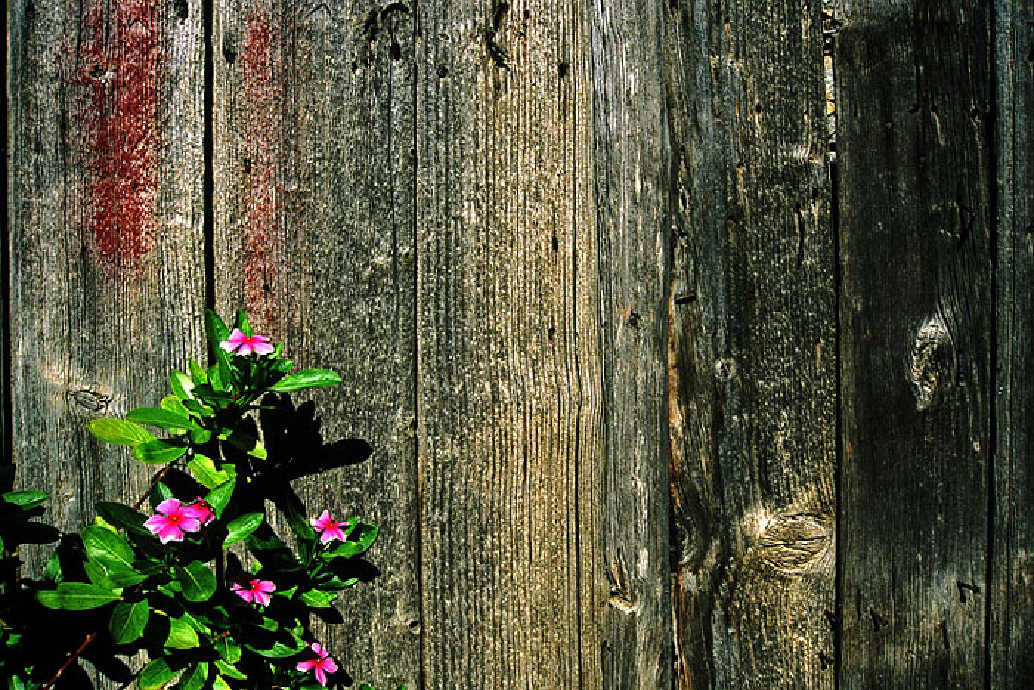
Input: Before the grasp: does the knot in wood located at (931, 361) fit within a 20mm grip aperture?
Output: No
Input: Which object is bigger overall: the knot in wood located at (931, 361) or the green leaf located at (79, 596)? Tell me briefly.
Output: That would be the knot in wood.
Input: Is it the knot in wood located at (931, 361) or the green leaf located at (79, 596) that's closer to the camera? Tell me briefly.
Output: Looks like the green leaf.
